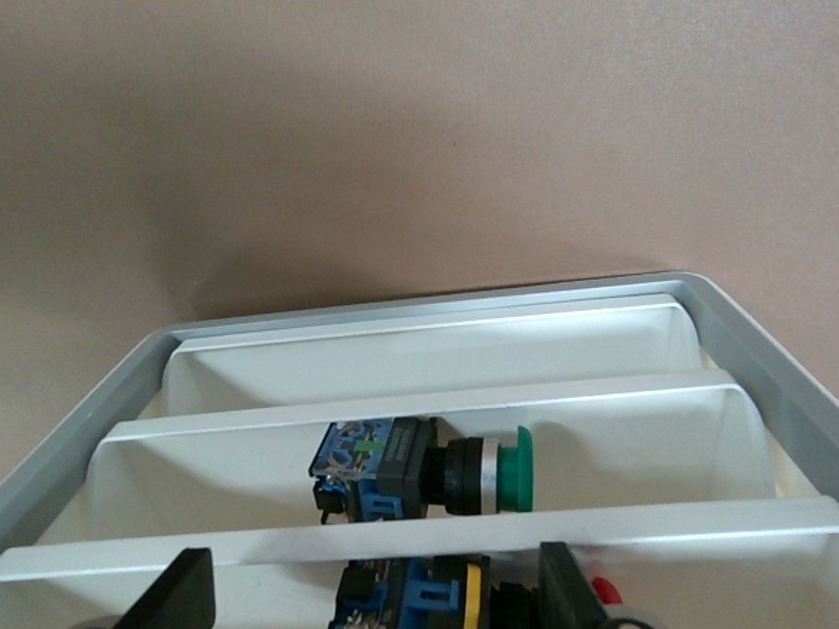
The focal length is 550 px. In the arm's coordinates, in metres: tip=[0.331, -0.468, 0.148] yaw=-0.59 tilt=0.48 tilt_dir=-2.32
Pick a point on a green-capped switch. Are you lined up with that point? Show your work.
Green-capped switch: pixel (438, 472)
Spot straight below the gripper: (379, 557)
Gap right in the picture ≈ 0.016 m
Gap up in the picture ≈ -0.005 m, after correcting for the viewing angle (in raw pixels, the point is above the landing spot)
Picture right, in the arm's axes = (cos(yaw), sin(yaw)) = (cos(-0.59), sin(-0.59)) = (0.831, -0.556)
Picture up, in the arm's axes = (-sin(yaw), cos(yaw)) = (0.556, 0.831)
Move = gap right * picture right + gap up * picture up = 0.016 * (0.831, -0.556) + (-0.005) * (0.556, 0.831) = (0.011, -0.013) m
New position = tip + move = (0.331, -0.468) + (0.011, -0.013) = (0.342, -0.481) m
Distance to move = sqrt(0.011^2 + (-0.013)^2) = 0.017 m
Lined up (within 0.02 m)? 0.017 < 0.02, so yes
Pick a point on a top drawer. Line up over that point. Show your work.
Top drawer: pixel (126, 554)
Spot straight below the gripper: (379, 557)
Gap right in the picture ≈ -0.078 m
Gap up in the picture ≈ -0.002 m
Picture right, in the arm's axes = (cos(yaw), sin(yaw)) = (cos(-0.59), sin(-0.59)) = (0.831, -0.556)
Picture up, in the arm's axes = (-sin(yaw), cos(yaw)) = (0.556, 0.831)
Move = gap right * picture right + gap up * picture up = -0.078 * (0.831, -0.556) + (-0.002) * (0.556, 0.831) = (-0.066, 0.042) m
New position = tip + move = (0.331, -0.468) + (-0.066, 0.042) = (0.265, -0.426) m
Distance to move = sqrt((-0.066)^2 + 0.042^2) = 0.078 m
Lined up to begin with (within 0.02 m)? 0.078 >= 0.02, so no
